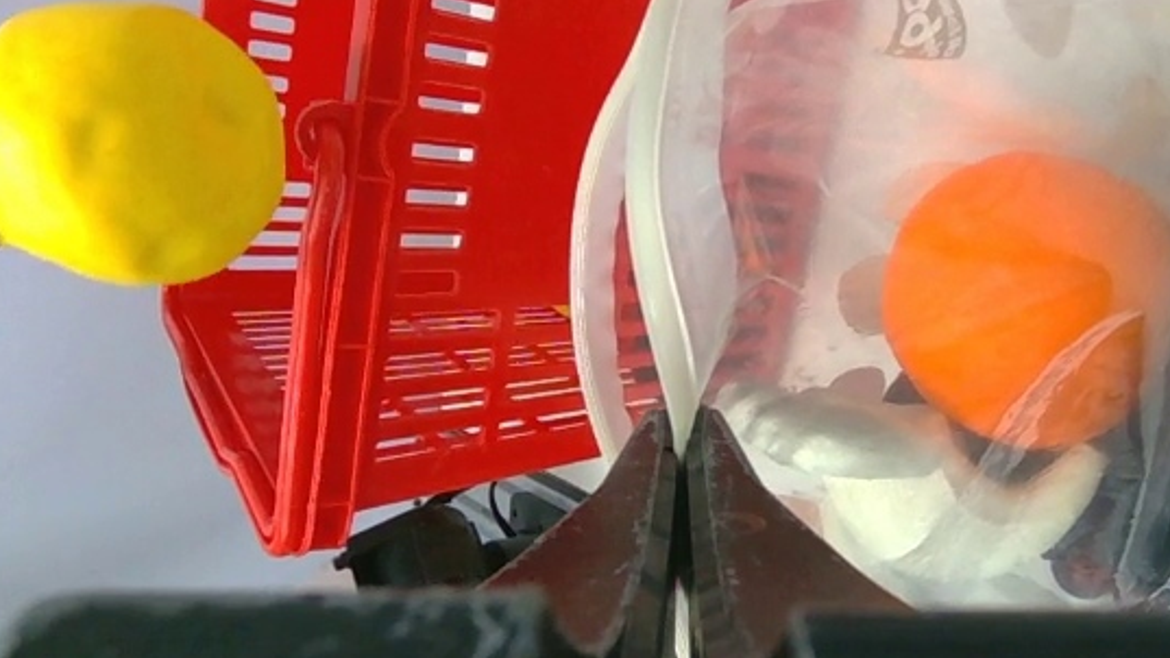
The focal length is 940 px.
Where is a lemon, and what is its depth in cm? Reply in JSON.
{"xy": [110, 142], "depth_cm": 21.3}
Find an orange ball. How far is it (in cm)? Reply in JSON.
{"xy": [1033, 271], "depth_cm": 23.5}
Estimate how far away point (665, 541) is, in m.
0.091
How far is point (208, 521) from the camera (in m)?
0.836
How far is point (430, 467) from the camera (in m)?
0.342
